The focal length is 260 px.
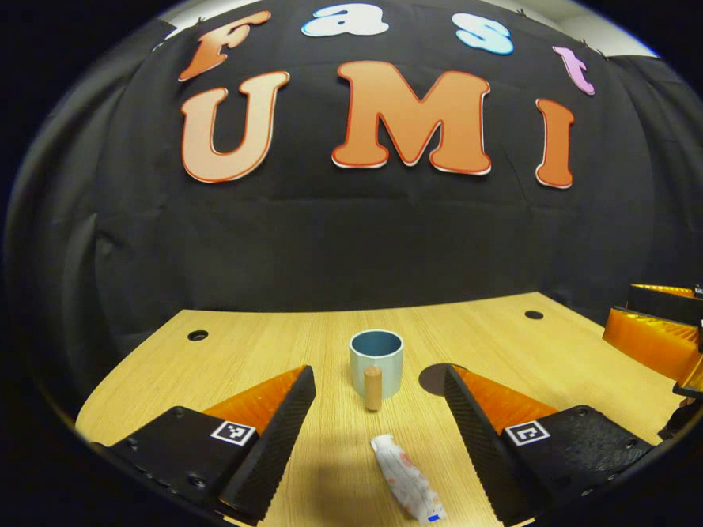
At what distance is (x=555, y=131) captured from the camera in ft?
1.496

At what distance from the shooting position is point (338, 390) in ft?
1.263

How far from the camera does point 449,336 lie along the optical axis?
520 millimetres

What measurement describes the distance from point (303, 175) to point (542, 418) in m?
0.583

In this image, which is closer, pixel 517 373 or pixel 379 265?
pixel 517 373

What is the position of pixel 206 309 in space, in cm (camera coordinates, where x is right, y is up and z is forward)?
(-43.8, -15.5, 66.2)

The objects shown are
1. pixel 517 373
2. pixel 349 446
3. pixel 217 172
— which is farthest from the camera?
pixel 217 172

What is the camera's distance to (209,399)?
1.107 feet

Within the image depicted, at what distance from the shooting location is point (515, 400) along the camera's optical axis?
0.080 m

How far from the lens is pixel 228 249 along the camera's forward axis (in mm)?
597

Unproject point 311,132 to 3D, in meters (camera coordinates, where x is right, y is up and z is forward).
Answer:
(-0.094, 0.329, 0.488)

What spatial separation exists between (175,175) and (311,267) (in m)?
0.475

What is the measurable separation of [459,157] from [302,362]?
62.0 cm

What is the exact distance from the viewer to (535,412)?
0.216 feet

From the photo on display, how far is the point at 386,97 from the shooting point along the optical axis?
0.451m

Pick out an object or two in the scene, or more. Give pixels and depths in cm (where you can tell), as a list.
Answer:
- dark round coaster [435,377]: 39.1 cm
- wooden desktop [264,344]: 53.7 cm
- white toothpaste tube [407,487]
- pale blue cup [376,363]: 32.8 cm

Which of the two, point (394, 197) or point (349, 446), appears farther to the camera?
point (394, 197)

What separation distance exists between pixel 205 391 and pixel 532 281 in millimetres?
913
